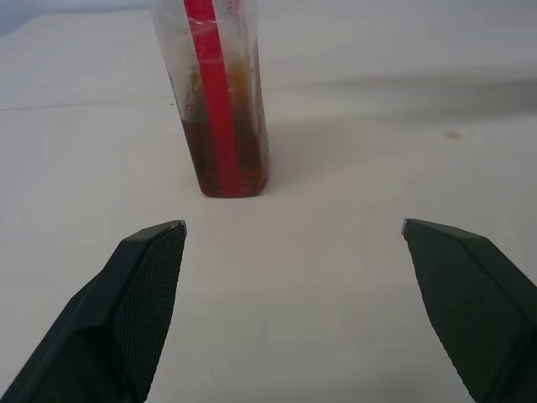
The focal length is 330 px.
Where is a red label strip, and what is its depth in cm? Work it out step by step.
Location: (222, 147)
Endpoints: (206, 99), (228, 95)
Apparent size = sqrt((228 - 206)^2 + (99 - 95)^2) = 22 px
Physical size ≈ 1.2 cm
Depth = focal length * physical size / apparent size = 330 * 1.2 / 22 = 18.0 cm
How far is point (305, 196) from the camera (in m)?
0.205
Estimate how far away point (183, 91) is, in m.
0.170
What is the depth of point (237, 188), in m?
0.206
